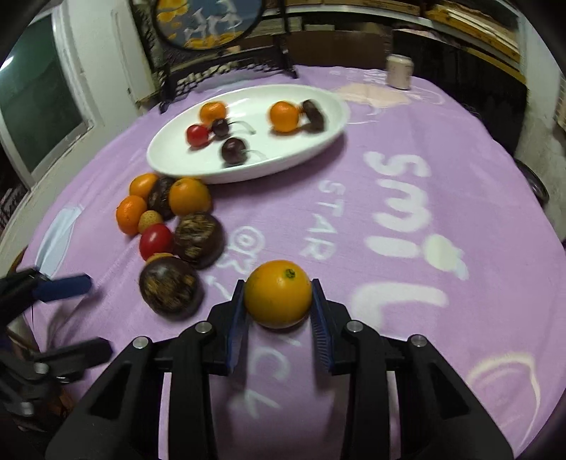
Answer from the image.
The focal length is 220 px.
Checking the point at (117, 118) against the point at (406, 291), the one with less depth is the point at (406, 291).
From the lens, the point at (451, 218) is about 0.15m away.
Comparing the point at (438, 333) and the point at (185, 353), the more distant object is the point at (438, 333).
Seen from the camera, the point at (234, 176) lies at a depth of 0.17m.
Seen from the camera, the point at (409, 288) lies at a depth of 0.12m.
The distance from the point at (451, 218) to the point at (409, 288) is 0.09m.
